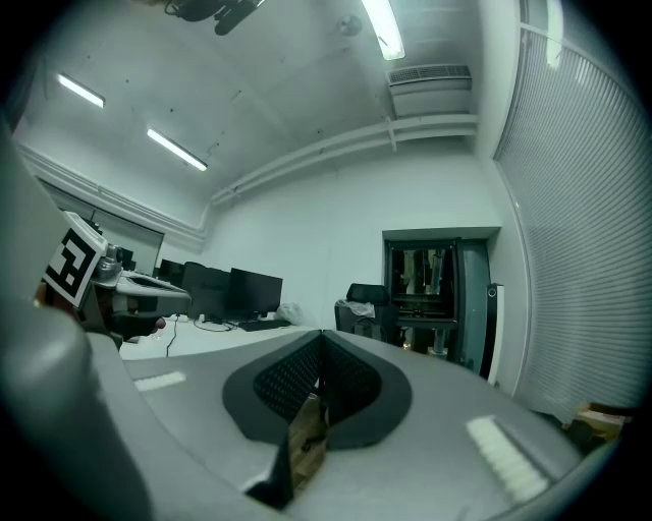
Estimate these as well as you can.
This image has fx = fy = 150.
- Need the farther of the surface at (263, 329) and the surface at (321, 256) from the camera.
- the surface at (321, 256)
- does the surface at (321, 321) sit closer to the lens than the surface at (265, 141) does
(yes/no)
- yes
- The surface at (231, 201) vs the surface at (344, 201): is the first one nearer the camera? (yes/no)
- no
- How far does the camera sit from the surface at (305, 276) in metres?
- roughly 1.98 m
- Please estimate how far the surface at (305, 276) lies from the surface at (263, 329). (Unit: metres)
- roughly 0.87 m
